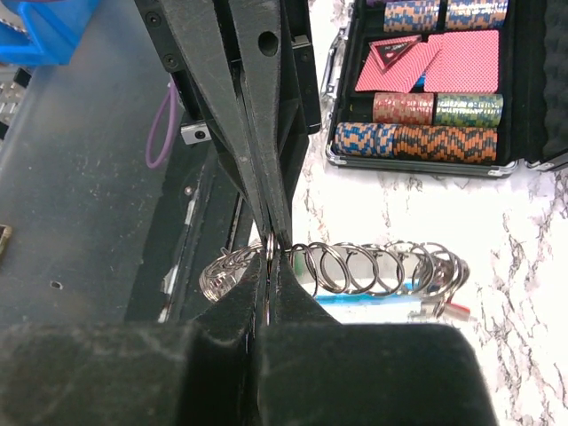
Prompt: What's the difference between how far the spot at (135, 201) is and how far the spot at (163, 42) is from the camera? (in centimeters)
Response: 36.8 centimeters

Prompt: With the spot at (210, 63) as zero, what's the depth of the spot at (423, 20)? (in centimeters)
Response: 31.0 centimeters

Prompt: What is the depth value of the spot at (540, 47)? (in centimeters)
Response: 38.6 centimeters

Prompt: What depth would a depth sensor at the camera report for the spot at (250, 97)? (in centimeters)
Response: 13.6 centimeters

Prompt: I want to know how far the spot at (508, 401) is from the camera. (in centimeters)
Response: 33.0 centimeters

